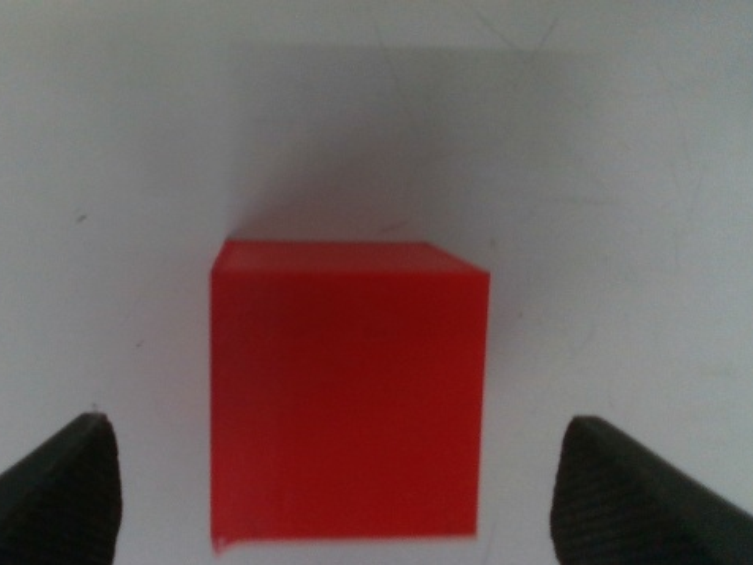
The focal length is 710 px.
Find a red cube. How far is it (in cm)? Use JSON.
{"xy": [350, 318], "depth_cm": 12.9}
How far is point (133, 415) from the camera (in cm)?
17.4
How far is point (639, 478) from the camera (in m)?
0.094
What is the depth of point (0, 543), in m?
0.079
